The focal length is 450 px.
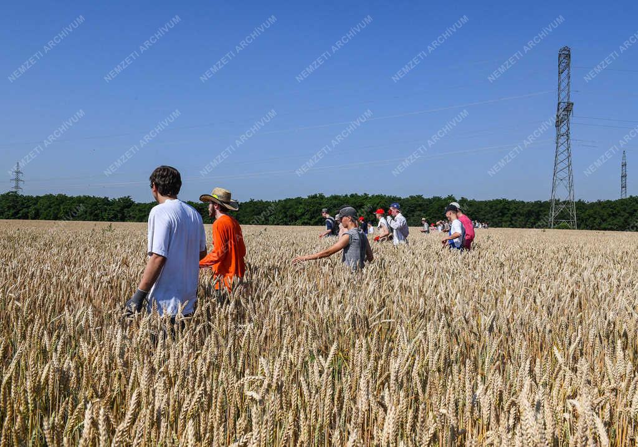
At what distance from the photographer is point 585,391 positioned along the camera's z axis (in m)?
1.53

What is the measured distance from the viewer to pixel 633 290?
181 inches

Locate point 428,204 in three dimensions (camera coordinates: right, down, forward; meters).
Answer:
(12.48, -2.12, 50.66)

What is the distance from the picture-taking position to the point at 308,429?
1455 mm

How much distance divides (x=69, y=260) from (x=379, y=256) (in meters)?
5.09

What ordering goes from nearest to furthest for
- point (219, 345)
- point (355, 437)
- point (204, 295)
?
point (355, 437) → point (219, 345) → point (204, 295)

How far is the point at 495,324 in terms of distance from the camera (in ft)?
9.89

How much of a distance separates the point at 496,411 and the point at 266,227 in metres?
34.7

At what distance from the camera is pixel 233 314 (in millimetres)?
3291

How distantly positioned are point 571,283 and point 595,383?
271 centimetres

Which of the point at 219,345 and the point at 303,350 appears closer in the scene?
the point at 303,350

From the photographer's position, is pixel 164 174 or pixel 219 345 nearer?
pixel 219 345

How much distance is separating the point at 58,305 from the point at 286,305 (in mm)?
1849

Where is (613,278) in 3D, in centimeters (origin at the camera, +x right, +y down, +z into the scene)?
(335, 62, 507)

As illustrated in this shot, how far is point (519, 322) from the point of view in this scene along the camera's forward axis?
302 cm

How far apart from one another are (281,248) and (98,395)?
709cm

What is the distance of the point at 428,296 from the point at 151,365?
2.58 m

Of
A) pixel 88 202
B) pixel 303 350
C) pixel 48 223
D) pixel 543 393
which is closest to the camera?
pixel 543 393

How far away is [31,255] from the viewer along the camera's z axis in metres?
7.17

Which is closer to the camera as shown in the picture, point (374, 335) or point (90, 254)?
point (374, 335)

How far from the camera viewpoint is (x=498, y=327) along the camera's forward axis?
10.2ft

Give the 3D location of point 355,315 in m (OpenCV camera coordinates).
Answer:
(0.26, 0.66, 3.20)

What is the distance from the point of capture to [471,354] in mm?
2711
